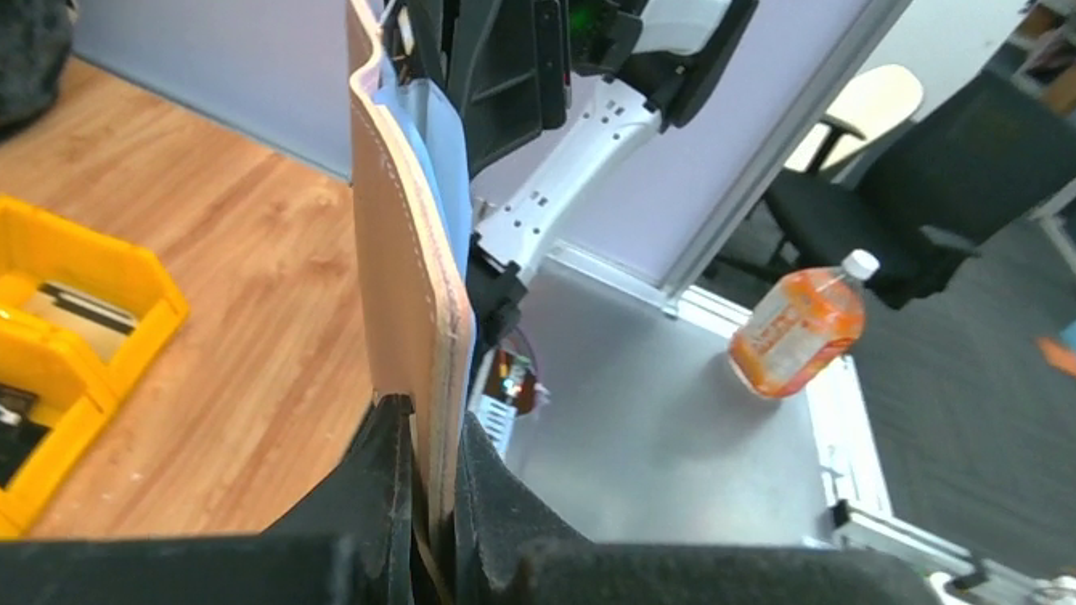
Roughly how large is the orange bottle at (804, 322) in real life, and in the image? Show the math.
True span ≈ 20.2 cm
Opposite edges: (744, 383), (871, 256)
Span in pixels = √((871 - 744)² + (383 - 256)²) = 180 px
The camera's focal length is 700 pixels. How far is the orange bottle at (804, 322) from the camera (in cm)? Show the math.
Distance from the camera = focal length × true span / span in pixels = 700 × 20.2 / 180 = 78.6 cm
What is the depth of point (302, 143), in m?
0.969
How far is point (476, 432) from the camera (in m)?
0.124
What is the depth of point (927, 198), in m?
2.167
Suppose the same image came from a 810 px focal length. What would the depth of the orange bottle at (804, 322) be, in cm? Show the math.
Distance from the camera = focal length × true span / span in pixels = 810 × 20.2 / 180 = 90.9 cm
